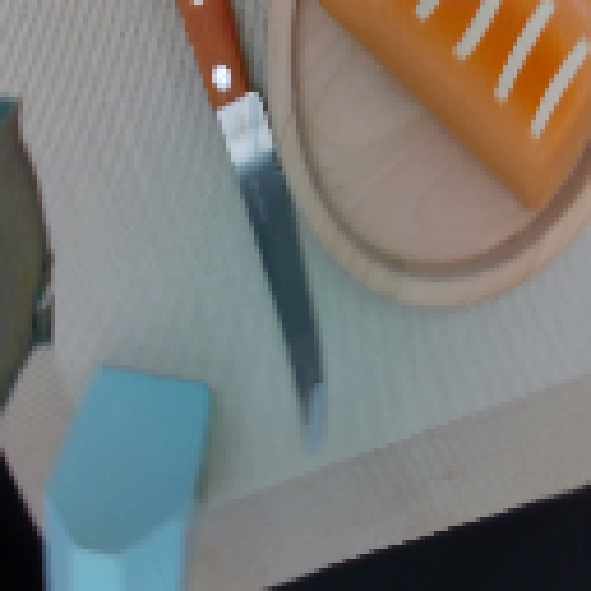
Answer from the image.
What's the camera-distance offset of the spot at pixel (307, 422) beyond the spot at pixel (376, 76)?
The spot at pixel (307, 422) sits 4.5cm further back.
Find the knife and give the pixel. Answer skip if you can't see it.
(274, 233)
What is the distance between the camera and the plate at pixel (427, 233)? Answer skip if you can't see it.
I'd say 20.0cm.
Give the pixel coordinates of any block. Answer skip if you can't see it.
(473, 71)
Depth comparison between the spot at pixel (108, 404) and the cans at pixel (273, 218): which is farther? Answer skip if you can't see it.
skip
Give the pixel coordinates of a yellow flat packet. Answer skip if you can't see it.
skip
